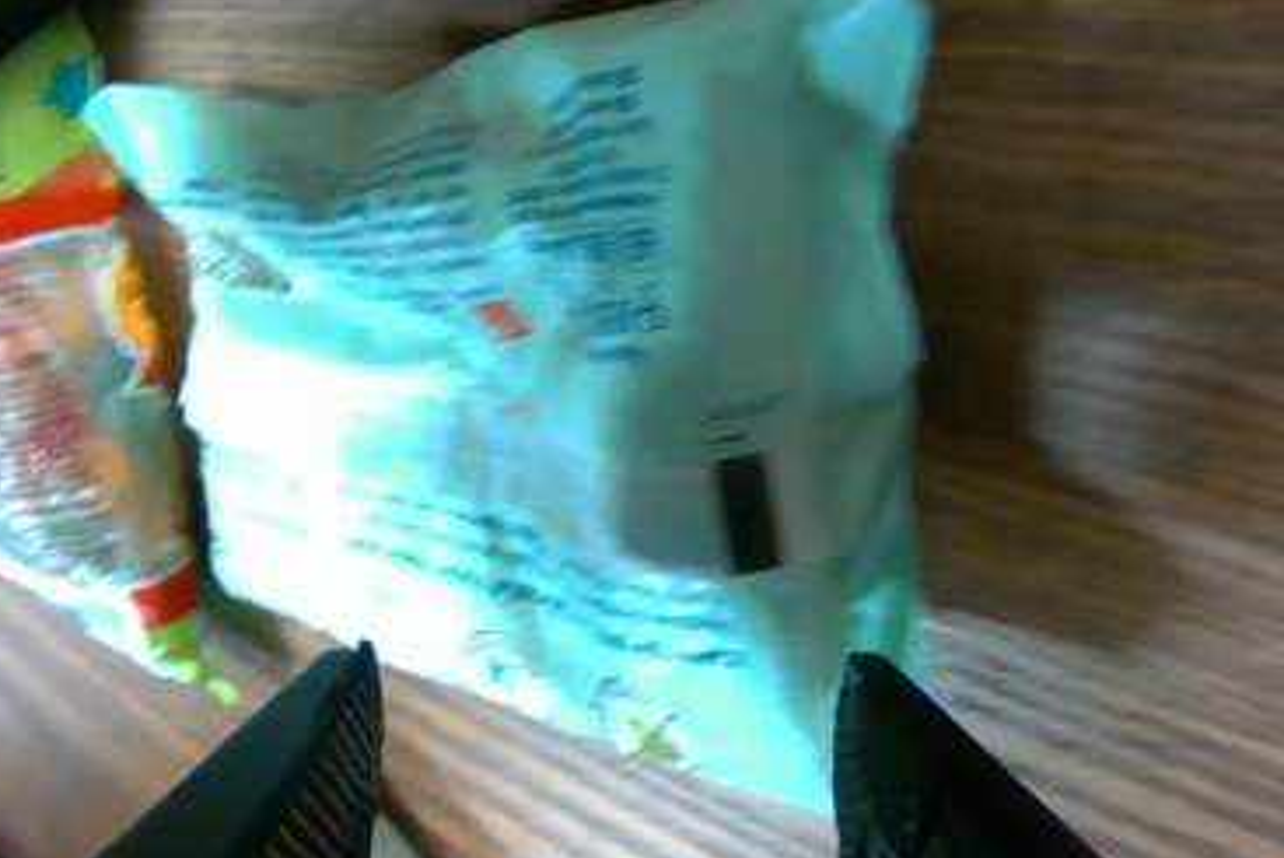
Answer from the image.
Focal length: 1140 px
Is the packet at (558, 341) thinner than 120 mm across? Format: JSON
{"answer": true}
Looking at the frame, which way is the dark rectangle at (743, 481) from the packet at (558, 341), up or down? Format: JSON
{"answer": "down"}
